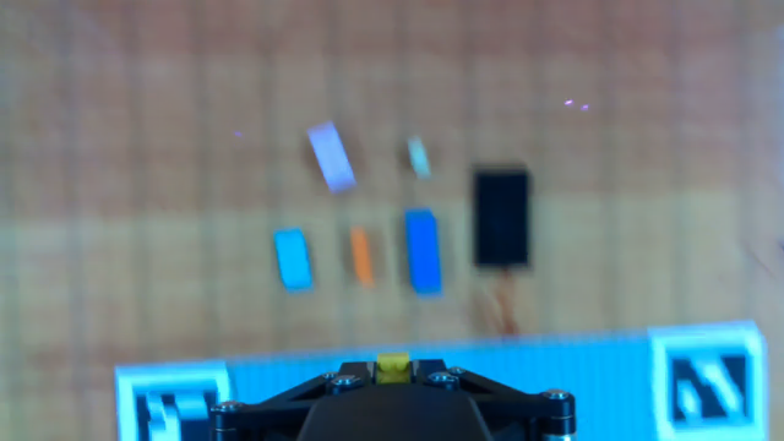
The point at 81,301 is 0 millimetres above the table.
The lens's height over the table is 331 millimetres.
